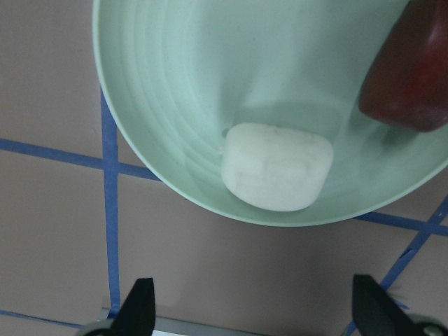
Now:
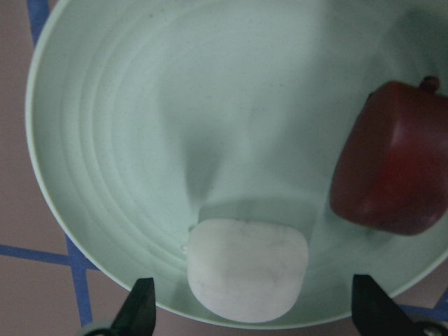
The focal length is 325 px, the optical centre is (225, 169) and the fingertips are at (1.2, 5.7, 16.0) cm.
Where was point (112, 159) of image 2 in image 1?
[160, 57]
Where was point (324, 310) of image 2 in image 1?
[337, 210]
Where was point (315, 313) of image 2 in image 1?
[329, 213]
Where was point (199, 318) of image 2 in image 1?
[227, 214]
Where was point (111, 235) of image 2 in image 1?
[153, 133]
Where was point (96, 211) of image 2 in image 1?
[141, 107]
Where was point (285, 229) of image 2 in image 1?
[312, 135]
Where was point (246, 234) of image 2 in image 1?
[280, 133]
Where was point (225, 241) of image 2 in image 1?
[262, 137]
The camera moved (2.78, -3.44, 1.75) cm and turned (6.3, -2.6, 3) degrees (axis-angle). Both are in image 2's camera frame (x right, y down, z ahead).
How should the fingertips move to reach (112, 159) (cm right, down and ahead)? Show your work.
In image 1: (160, 57)
Lens distortion: small
With the camera's turn undone = (160, 57) rotated by (-6.3, 2.6, -3) degrees = (172, 99)
Parallax in x = 172 - 112 = 60 px
Pixels from centre = 172 - 225 = -53 px
Depth = (focal length * move right - pixels from centre * move ahead) / parallax = (325 * 2.78 - (-53) * 1.75) / 60 = (903.5 - (-92.75)) / 60 = 996.25 / 60 = 16.6 cm
Right of the camera = (x - centre x) * depth / focal length = (112 - 225) * 16.6 / 325 = -5.8 cm
Down from the camera = (y - centre y) * depth / focal length = (159 - 169) * 16.6 / 325 = -0.5 cm
From the fingertips = (right, down, depth) - fingertips = (-5.8, -0.5, 16.6) - (1.2, 5.7, 16.0) = (-7.0, -6.2, 0.6) cm
Between the fingers? no
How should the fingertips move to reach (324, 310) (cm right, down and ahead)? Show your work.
In image 1: (337, 210)
Lens distortion: small
With the camera's turn undone = (337, 210) rotated by (-6.3, 2.6, -3) degrees = (359, 241)
Parallax in y = 241 - 310 = -69 px
Pixels from centre = 241 - 169 = 72 px
Depth = (focal length * move down - pixels from centre * move ahead) / parallax = (325 * (-3.44) - 72 * 1.75) / (-69) = (-1118 - 126) / (-69) = -1244 / (-69) = 18.0 cm
Right of the camera = (x - centre x) * depth / focal length = (324 - 225) * 18.0 / 325 = 5.5 cm
Down from the camera = (y - centre y) * depth / focal length = (310 - 169) * 18.0 / 325 = 7.8 cm
From the fingertips = (right, down, depth) - fingertips = (5.5, 7.8, 18.0) - (1.2, 5.7, 16.0) = (4.3, 2.1, 2.0) cm
Between the fingers? no
